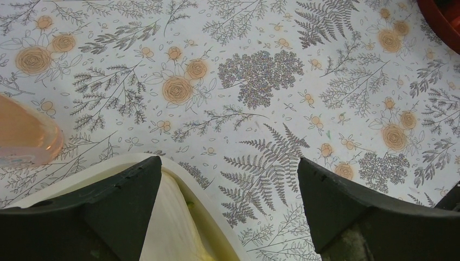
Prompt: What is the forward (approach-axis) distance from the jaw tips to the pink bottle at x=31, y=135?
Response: Approximately 5 centimetres.

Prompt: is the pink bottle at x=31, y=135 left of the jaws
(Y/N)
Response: Y.

